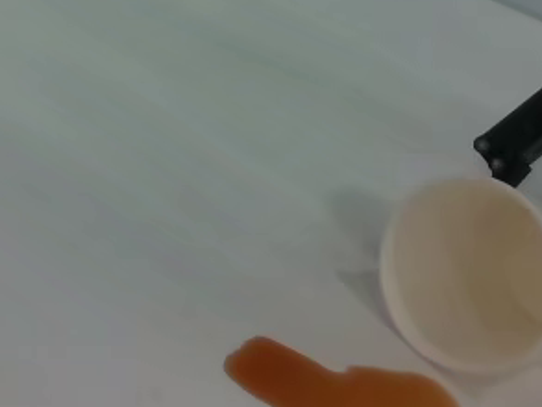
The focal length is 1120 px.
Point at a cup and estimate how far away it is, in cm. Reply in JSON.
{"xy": [492, 274], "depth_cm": 42.1}
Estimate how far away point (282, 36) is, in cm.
68.2
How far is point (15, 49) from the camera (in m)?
0.553
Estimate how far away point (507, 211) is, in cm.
41.3
